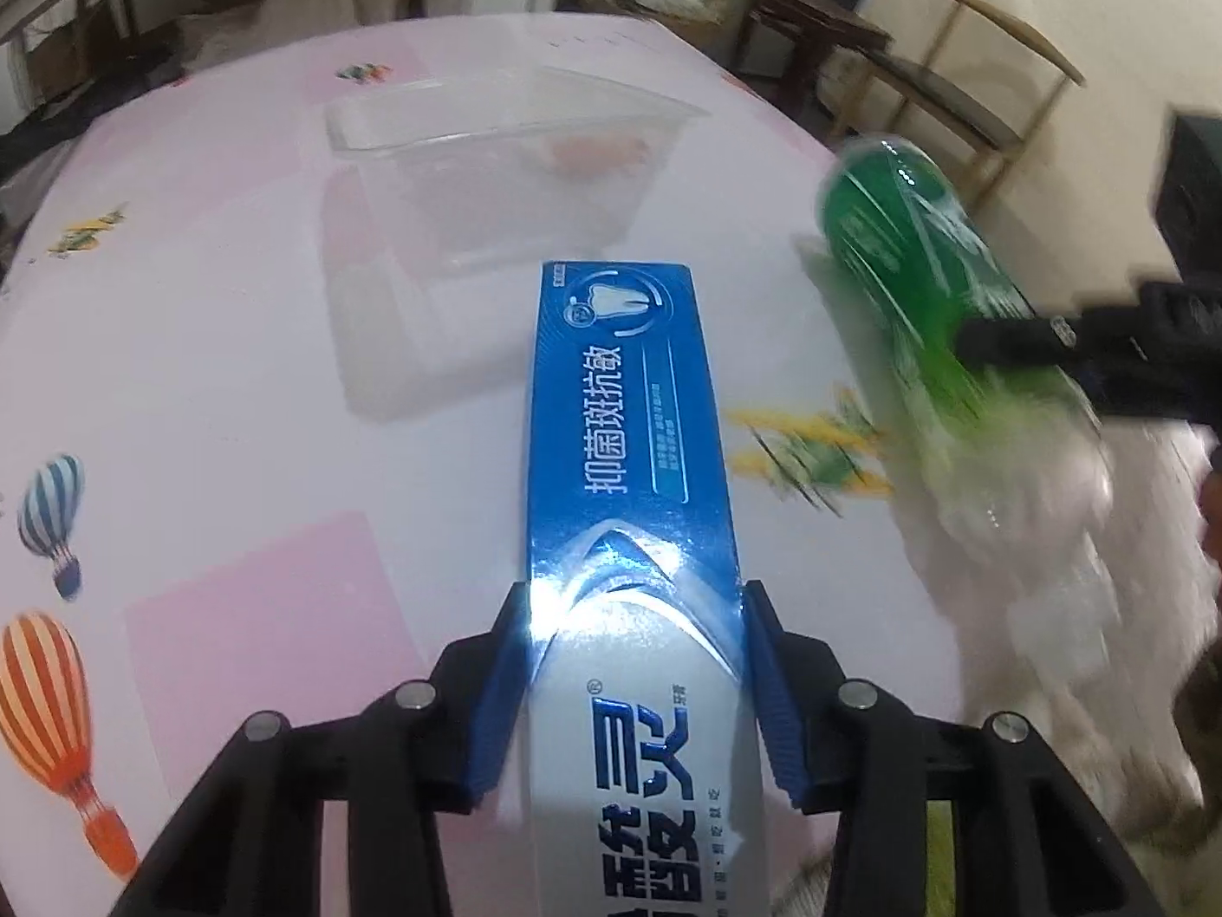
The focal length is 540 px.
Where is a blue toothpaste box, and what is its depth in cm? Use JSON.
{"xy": [643, 729], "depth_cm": 9.7}
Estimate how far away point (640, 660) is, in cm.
10.3
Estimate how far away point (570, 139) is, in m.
0.263
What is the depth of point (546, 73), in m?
0.309
